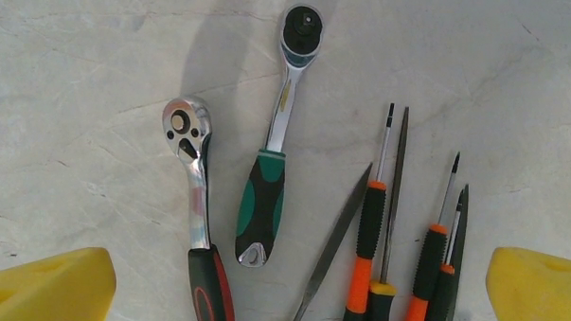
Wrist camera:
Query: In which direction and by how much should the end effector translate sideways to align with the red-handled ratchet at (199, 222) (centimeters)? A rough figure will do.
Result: 5 to the left
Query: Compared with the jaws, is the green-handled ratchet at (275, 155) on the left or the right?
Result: left
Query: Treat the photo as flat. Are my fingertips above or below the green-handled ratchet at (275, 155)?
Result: below
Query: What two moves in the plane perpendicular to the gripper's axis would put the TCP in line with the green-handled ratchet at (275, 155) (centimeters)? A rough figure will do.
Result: 1 to the left / 4 down
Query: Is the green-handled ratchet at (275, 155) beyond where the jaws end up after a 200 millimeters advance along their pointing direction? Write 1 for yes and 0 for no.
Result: 0
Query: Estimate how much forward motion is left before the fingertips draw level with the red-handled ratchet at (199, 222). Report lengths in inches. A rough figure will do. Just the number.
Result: 4
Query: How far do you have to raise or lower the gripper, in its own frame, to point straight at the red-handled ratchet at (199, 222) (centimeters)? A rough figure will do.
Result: 6 down
